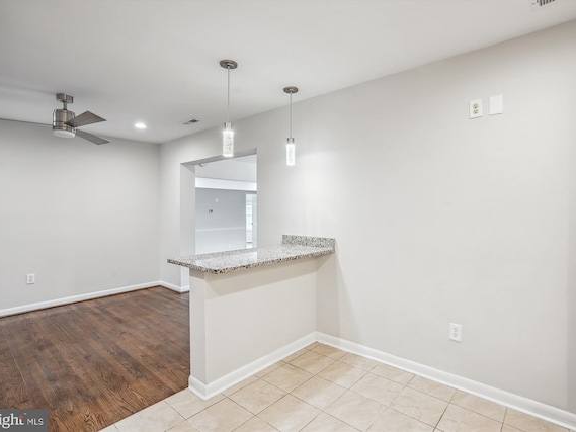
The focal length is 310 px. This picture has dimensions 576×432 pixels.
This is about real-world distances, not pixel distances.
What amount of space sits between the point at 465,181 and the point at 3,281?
5.33m

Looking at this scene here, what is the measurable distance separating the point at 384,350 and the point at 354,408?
0.72m

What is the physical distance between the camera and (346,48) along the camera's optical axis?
2.14m

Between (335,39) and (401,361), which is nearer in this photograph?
(335,39)

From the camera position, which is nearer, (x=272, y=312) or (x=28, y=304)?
(x=272, y=312)

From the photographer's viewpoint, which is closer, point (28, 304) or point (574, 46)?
point (574, 46)

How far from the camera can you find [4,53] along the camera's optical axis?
2.28 meters

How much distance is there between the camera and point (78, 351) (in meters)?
3.03

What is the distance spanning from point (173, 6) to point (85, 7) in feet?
1.61

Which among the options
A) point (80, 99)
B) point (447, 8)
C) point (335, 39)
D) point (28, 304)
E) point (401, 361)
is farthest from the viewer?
point (28, 304)

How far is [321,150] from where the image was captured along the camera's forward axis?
3.04 m

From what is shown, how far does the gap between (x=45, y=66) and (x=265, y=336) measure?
109 inches

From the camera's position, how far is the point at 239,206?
7.82 m

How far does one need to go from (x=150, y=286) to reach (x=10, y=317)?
176cm

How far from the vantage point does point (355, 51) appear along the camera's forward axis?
2.18 meters

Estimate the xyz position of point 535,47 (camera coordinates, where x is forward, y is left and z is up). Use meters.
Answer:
(1.89, -1.58, 1.08)

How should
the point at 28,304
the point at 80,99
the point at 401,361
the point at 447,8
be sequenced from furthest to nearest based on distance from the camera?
1. the point at 28,304
2. the point at 80,99
3. the point at 401,361
4. the point at 447,8

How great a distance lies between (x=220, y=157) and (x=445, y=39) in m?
3.17

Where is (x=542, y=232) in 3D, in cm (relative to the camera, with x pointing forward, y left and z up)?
(187, -161, -10)

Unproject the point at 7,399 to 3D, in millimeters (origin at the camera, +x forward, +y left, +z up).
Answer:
(2274, 1987, -1302)

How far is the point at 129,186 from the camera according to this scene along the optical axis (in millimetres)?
5131

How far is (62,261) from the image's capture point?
14.7 ft

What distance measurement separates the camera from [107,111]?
362 centimetres
